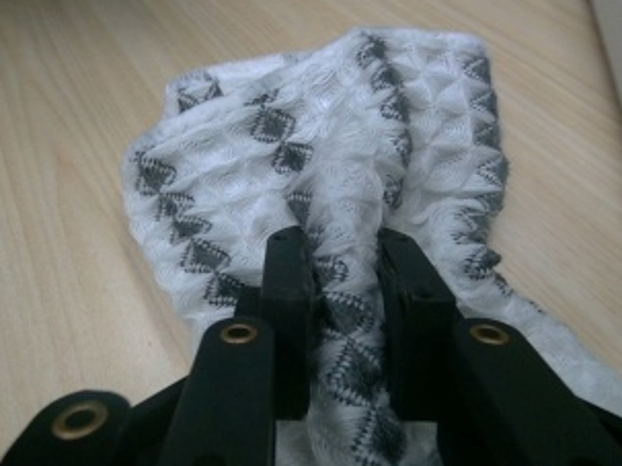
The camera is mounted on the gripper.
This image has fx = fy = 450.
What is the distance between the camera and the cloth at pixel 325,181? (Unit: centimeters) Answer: 8.8 cm.
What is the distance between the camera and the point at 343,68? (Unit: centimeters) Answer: 10.1 cm.
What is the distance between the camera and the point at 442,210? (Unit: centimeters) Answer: 10.0 cm.
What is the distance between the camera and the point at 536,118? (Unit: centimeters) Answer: 14.5 cm.
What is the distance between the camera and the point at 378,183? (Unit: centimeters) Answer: 8.8 cm.
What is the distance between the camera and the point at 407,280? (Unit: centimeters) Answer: 7.4 cm.
